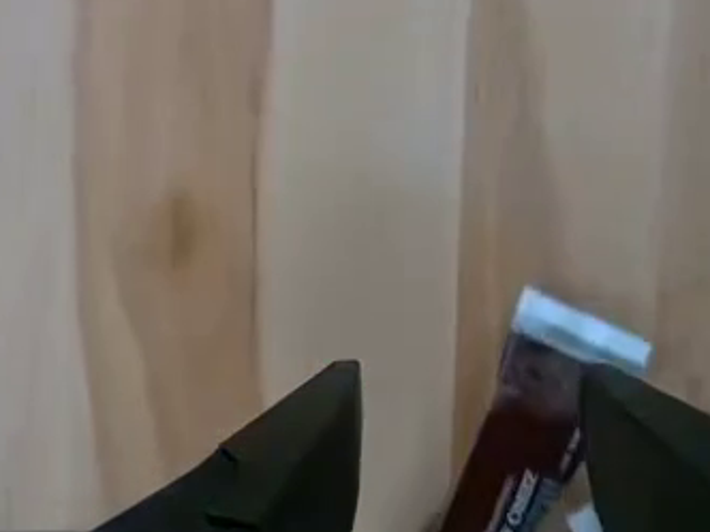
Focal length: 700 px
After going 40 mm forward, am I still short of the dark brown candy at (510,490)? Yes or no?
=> no
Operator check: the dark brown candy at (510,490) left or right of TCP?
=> Aligning the TCP with the dark brown candy at (510,490) requires a shift to the right.
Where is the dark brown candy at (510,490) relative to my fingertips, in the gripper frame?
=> In the end effector's own frame, reaching the dark brown candy at (510,490) takes a move of 11 mm to the right, 41 mm down and 28 mm forward.
